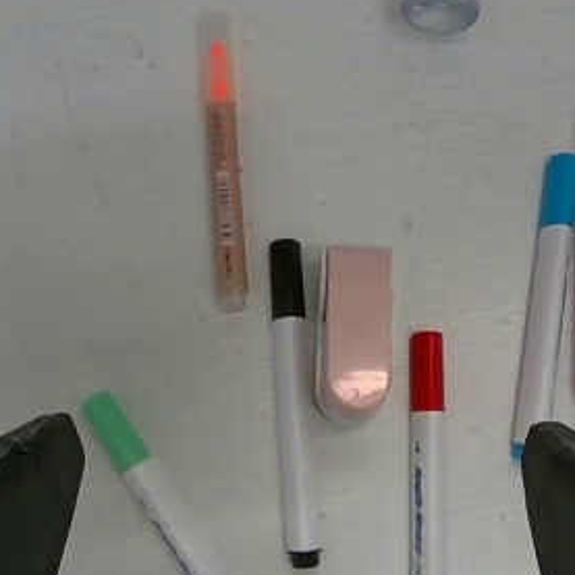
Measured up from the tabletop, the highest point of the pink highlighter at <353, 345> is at 41 millimetres.
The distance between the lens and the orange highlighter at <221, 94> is 318 millimetres.
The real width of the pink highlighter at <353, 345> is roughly 25 millimetres.
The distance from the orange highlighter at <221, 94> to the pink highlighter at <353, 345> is 117 millimetres.
